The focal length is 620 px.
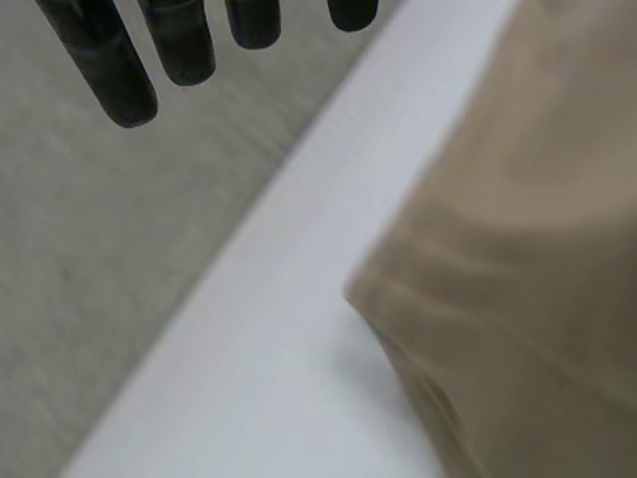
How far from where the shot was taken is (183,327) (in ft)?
1.863

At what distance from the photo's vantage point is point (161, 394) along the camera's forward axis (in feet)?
1.709

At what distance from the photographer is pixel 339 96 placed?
24.70 inches

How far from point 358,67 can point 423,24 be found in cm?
8.1

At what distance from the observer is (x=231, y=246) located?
59.9 cm

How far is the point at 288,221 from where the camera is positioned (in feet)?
1.819

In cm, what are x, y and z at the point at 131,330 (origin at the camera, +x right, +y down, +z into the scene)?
(-17.3, 8.5, 58.3)

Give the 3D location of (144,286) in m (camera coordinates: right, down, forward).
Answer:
(-0.161, 0.045, 0.584)

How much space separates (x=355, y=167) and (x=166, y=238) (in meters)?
0.193

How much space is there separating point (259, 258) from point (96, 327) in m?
0.164

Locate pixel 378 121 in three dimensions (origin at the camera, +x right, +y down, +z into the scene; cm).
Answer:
(5.4, -10.4, 54.3)

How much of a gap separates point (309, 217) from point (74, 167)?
21.0cm

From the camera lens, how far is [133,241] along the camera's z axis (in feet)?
1.892

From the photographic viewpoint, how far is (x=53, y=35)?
53.8 cm

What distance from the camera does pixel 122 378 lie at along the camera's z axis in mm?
582

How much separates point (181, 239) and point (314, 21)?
25.6 cm

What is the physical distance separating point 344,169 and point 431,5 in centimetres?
20.2

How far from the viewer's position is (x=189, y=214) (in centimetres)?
59.5
